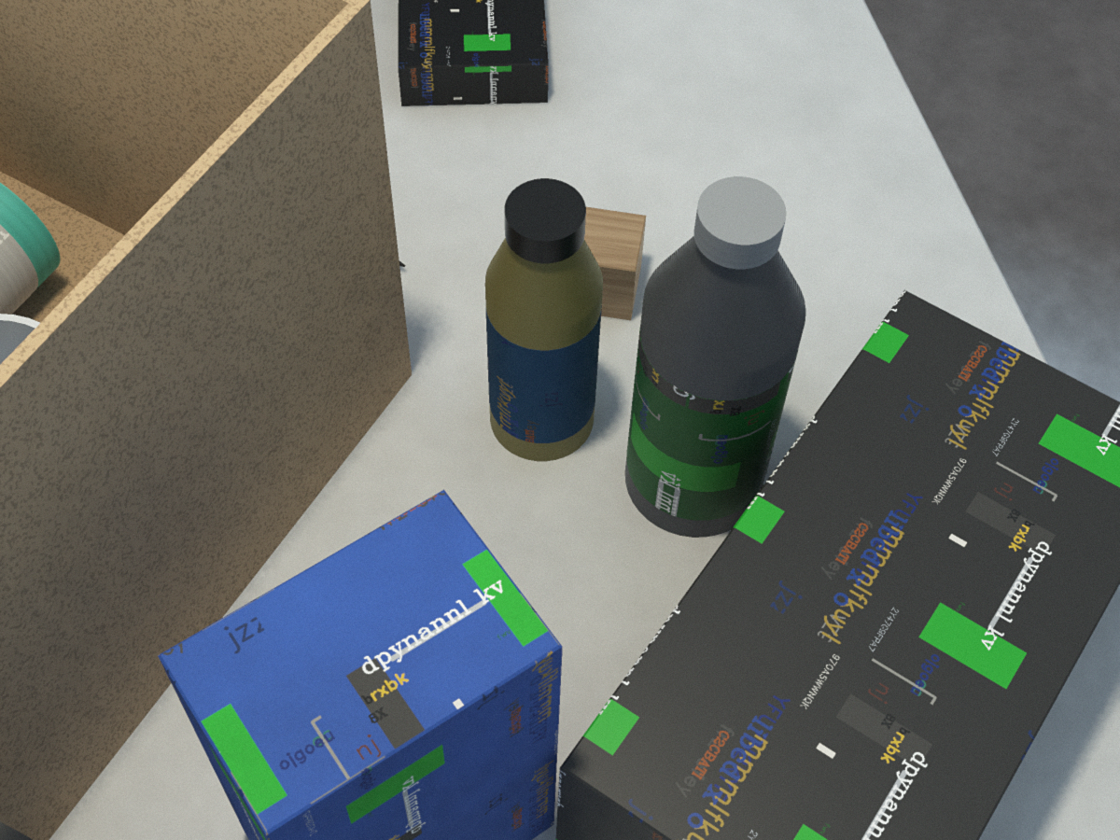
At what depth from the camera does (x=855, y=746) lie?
1.678 ft

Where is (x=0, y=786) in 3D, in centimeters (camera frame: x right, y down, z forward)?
(-19.1, 12.5, 52.5)

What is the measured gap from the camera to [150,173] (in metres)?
0.669

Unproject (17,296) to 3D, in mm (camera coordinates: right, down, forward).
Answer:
(-238, -54, 676)

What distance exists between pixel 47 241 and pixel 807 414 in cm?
34.5

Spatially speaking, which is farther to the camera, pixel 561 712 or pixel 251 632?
pixel 561 712

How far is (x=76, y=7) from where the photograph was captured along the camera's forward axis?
599mm

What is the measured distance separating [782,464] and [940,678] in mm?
97

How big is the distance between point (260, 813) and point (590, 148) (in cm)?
43.8

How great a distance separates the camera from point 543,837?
58.1 centimetres

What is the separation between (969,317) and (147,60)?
1.252 feet

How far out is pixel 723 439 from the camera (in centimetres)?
58.5

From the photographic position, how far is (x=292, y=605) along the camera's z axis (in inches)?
17.74

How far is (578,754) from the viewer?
1.667ft

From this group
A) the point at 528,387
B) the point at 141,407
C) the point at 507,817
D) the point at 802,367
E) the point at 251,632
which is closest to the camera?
the point at 251,632

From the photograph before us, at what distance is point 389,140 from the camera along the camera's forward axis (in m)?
0.769

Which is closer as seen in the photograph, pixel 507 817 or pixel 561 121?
pixel 507 817
